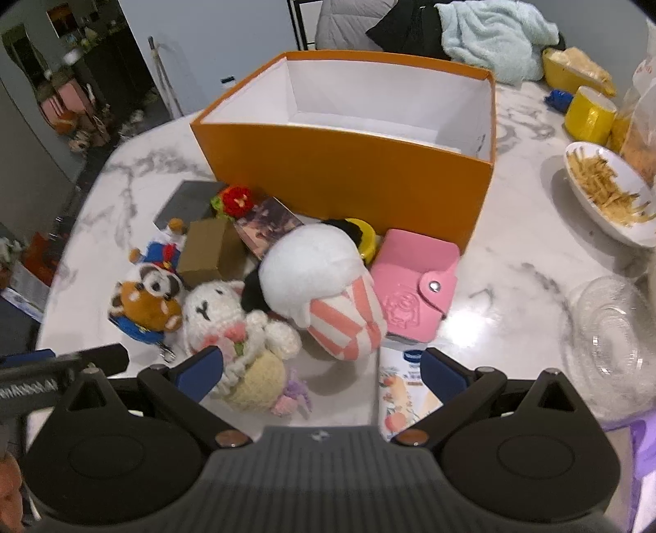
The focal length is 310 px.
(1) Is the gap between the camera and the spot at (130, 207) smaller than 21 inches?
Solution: yes
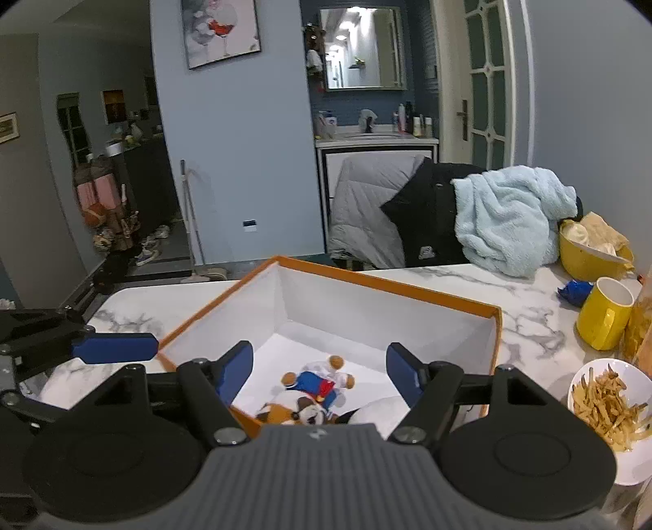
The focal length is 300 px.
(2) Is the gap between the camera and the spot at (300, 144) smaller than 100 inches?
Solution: yes
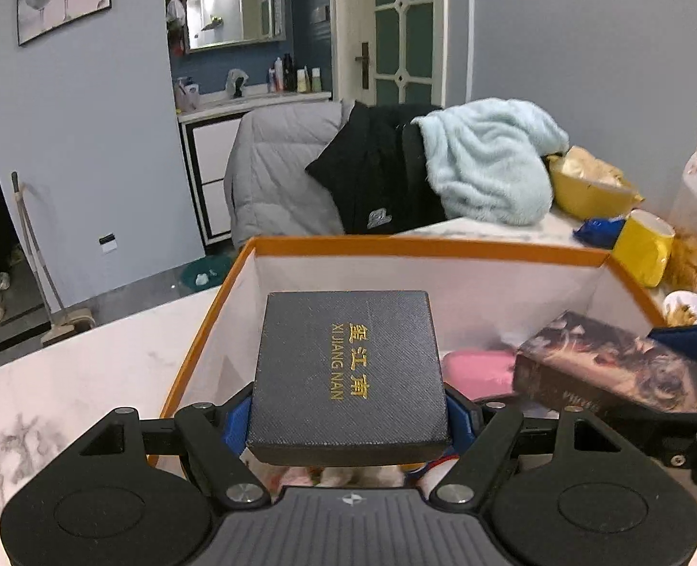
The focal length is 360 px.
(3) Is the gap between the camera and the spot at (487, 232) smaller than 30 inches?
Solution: yes
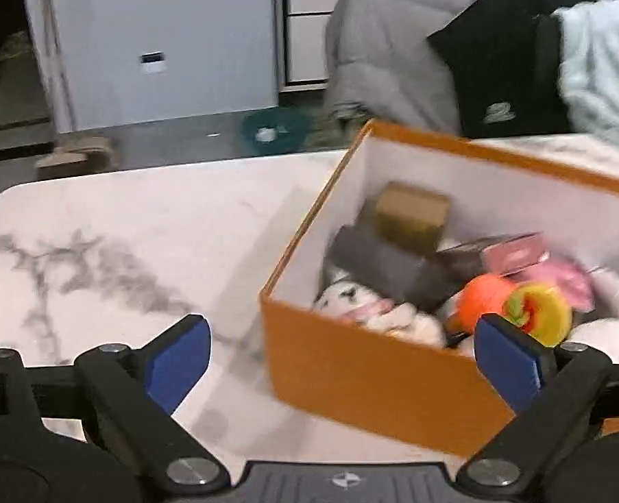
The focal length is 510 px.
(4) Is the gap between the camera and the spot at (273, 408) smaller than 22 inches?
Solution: yes
